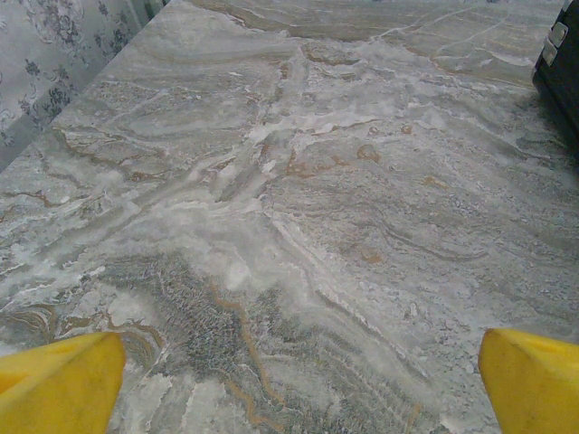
Q: Is point column 83, row 211 located more distant from the camera compared to point column 458, row 75? True or false?
A: false
Q: Is point column 214, row 230 located more distant from the camera compared to point column 160, row 117? True or false?
A: false
Q: Is point column 346, row 322 located more distant from the camera compared to point column 459, row 410? True or false?
A: true
Q: Point column 160, row 117 and point column 458, row 75: distance? Report lengths in metres.
A: My estimate is 0.22 m.
Q: What's the distance from my viewpoint to point column 90, row 140? Report lengths in metres.
A: 0.25 m from the camera.
